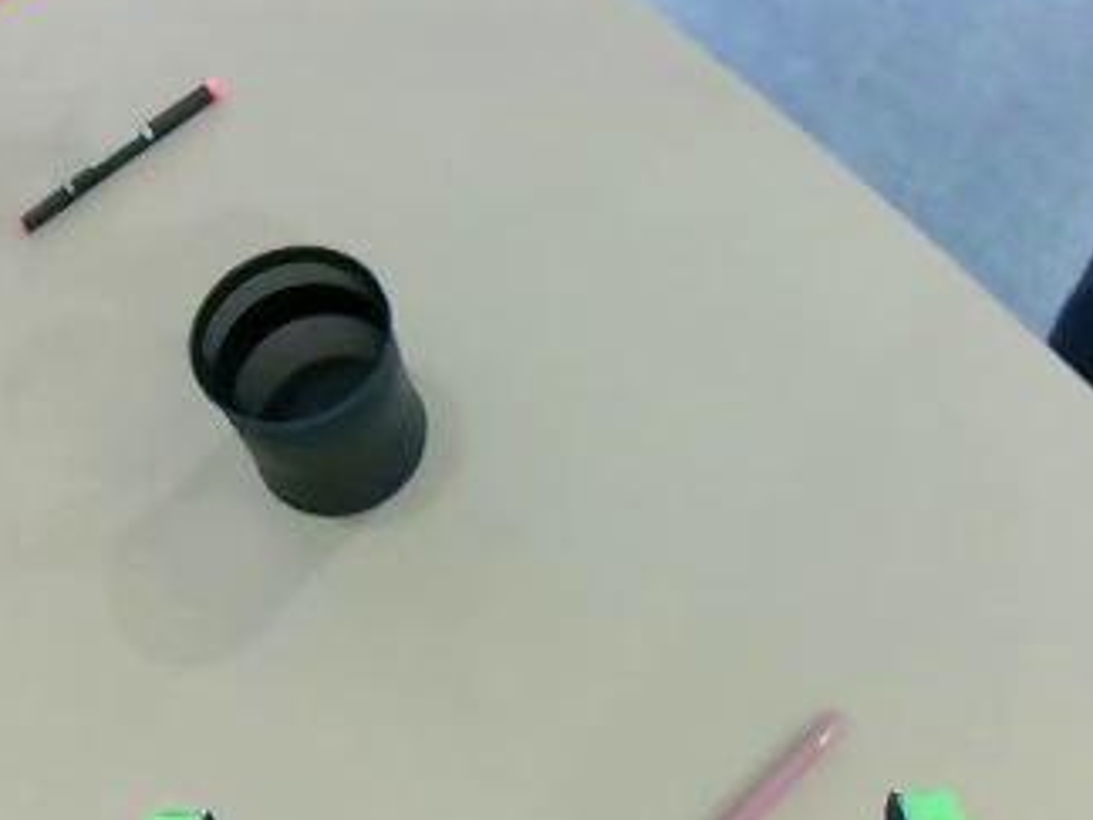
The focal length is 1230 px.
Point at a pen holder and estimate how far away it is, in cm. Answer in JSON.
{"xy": [288, 339], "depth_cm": 53.4}
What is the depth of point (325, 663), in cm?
52.4
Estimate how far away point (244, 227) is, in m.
0.61
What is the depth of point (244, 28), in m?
0.67
